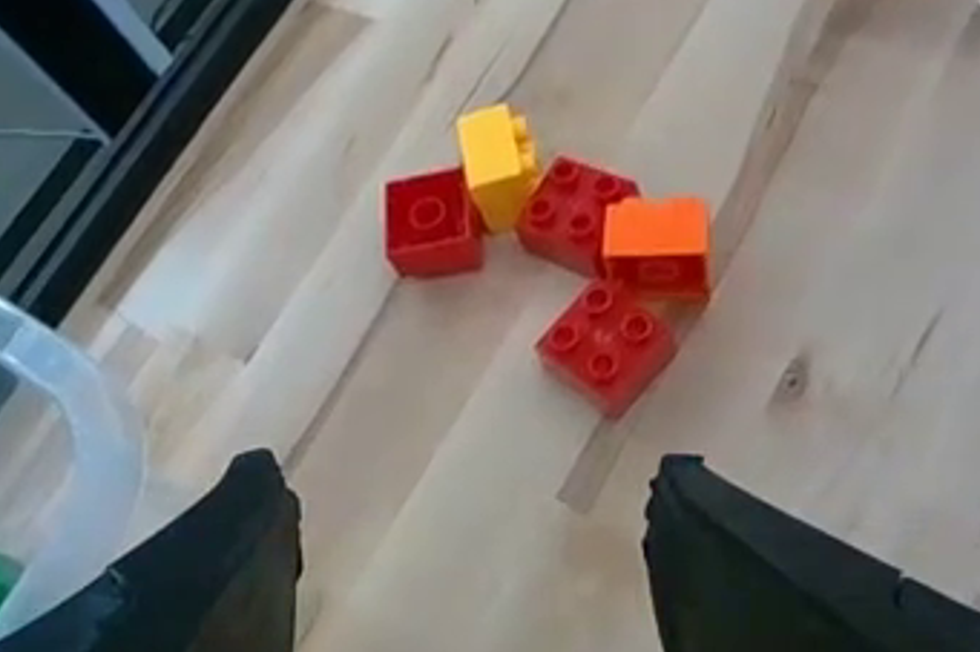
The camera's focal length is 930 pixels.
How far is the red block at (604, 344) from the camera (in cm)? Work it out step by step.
True size ≈ 3.5 cm
Edges: (564, 311), (650, 382)
Size in pixels = √((650 - 564)² + (382 - 311)²) = 112 px
Depth = focal length × true size / size in pixels = 930 × 3.5 / 112 = 29.1 cm
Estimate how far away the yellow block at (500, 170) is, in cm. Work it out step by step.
True size ≈ 4.3 cm
Edges: (488, 107), (512, 225)
Size in pixels = √((512 - 488)² + (225 - 107)²) = 120 px
Depth = focal length × true size / size in pixels = 930 × 4.3 / 120 = 33.3 cm
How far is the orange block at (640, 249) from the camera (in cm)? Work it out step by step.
True size ≈ 3.1 cm
Edges: (604, 249), (708, 249)
Size in pixels = 708 - 604 = 104 px
Depth = focal length × true size / size in pixels = 930 × 3.1 / 104 = 27.7 cm
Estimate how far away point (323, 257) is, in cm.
37.3
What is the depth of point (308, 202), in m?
0.39
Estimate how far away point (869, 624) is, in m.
0.07
